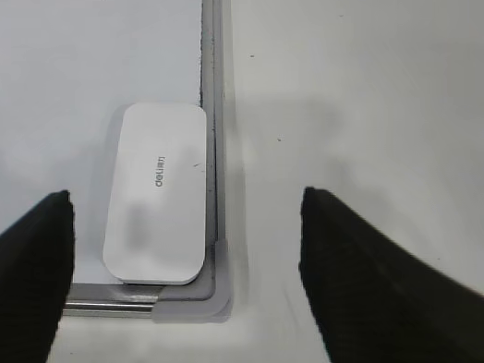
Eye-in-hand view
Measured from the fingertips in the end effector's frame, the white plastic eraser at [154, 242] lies 0.7 inches left, 4.0 inches down and 4.6 inches forward.
